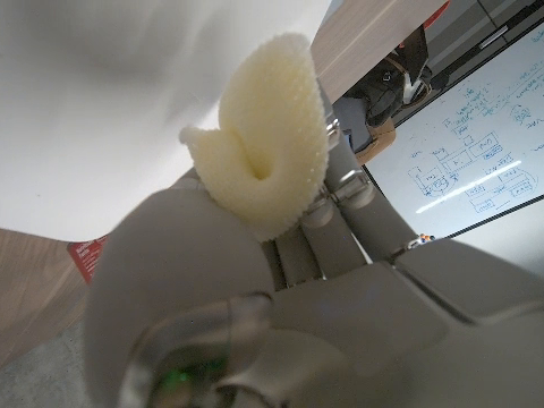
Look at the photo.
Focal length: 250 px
**Which of pixel (x=13, y=71) and pixel (x=477, y=176) is at the greater distance from the camera?**
pixel (x=477, y=176)

**From the camera's point of view, is pixel (x=472, y=59) or pixel (x=3, y=20) farther away?**
pixel (x=472, y=59)

**Of the two, pixel (x=434, y=49) and pixel (x=482, y=47), which is closest to the camera?**
pixel (x=482, y=47)

**In this picture, how far from the camera is pixel (x=398, y=122)?**
approximately 1.80 m

